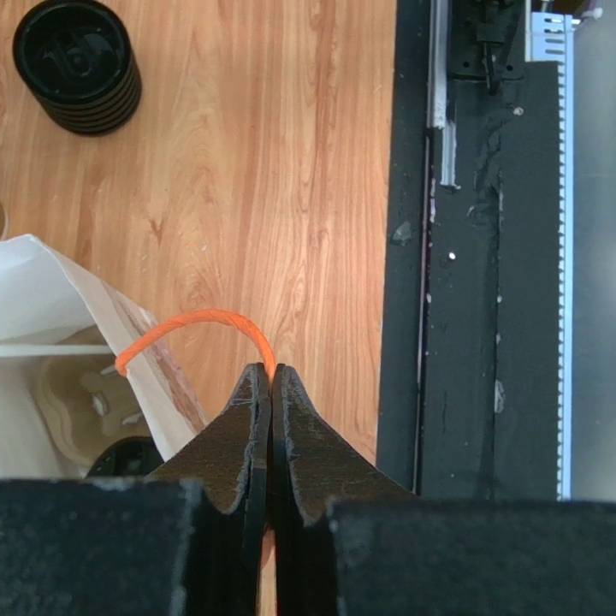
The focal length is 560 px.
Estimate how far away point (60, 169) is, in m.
0.49
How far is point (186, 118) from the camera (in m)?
0.50
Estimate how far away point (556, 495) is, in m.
0.47
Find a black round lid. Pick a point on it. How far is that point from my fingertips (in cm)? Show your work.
Where the fingertips would meet: at (272, 384), depth ≈ 14.9 cm
Black round lid: at (71, 44), depth ≈ 44.3 cm
Ahead = object depth - fingertip depth = 44.3 - 14.9 = 29.4 cm
Right of the fingertips ≈ -16.3 cm
Down from the fingertips ≈ -23.5 cm
Total distance = √(ahead² + right² + down²) = √(29.4² + (-16.3)² + (-23.5)²) = 41.0 cm
